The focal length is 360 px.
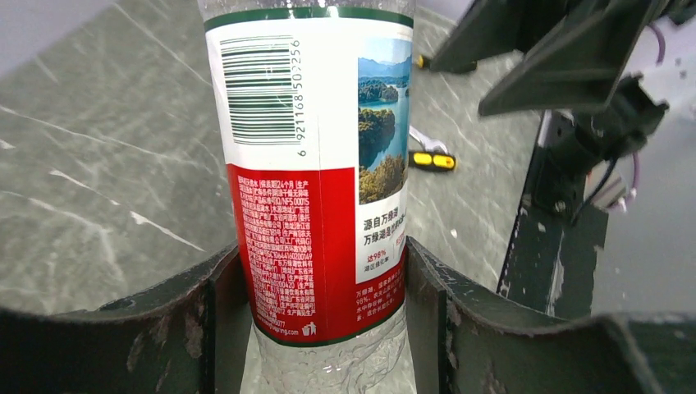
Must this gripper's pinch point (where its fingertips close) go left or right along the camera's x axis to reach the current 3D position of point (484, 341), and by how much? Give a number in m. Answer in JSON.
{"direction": "right", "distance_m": 0.027}

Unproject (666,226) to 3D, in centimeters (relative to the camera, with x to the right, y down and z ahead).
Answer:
(47.5, 4.1, 52.0)

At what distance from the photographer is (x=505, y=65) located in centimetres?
64.6

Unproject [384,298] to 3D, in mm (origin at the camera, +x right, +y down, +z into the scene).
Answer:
(12, 31, 111)

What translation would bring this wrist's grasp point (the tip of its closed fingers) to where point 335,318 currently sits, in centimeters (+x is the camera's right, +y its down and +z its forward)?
(0.3, 1.7, -4.6)

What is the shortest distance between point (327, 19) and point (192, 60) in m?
0.54

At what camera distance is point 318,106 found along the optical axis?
8.3 cm

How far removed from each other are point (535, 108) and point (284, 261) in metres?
0.21

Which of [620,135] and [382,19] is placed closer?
[382,19]

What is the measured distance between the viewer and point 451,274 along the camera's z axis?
0.10m

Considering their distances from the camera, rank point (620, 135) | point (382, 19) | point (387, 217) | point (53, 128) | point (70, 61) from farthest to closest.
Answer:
point (70, 61) > point (53, 128) > point (620, 135) > point (387, 217) > point (382, 19)

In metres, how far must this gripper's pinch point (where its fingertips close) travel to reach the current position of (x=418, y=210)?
0.34

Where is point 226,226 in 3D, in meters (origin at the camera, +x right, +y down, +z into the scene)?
(-0.143, 0.033, 0.422)

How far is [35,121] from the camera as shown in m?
0.45

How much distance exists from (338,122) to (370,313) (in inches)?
2.32

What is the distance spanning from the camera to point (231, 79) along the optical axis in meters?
0.09

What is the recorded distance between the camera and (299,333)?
0.340ft

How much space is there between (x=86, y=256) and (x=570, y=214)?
0.61 metres

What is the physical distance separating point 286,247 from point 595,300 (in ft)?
1.63

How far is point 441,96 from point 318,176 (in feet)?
1.78

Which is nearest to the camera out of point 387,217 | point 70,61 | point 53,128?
point 387,217

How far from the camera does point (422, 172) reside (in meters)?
0.50

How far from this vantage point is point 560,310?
431mm

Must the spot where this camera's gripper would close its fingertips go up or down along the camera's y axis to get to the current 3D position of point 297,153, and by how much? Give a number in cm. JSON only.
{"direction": "up", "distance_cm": 2.8}

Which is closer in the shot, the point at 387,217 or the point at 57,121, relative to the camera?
the point at 387,217

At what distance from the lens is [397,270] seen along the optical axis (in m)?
0.12
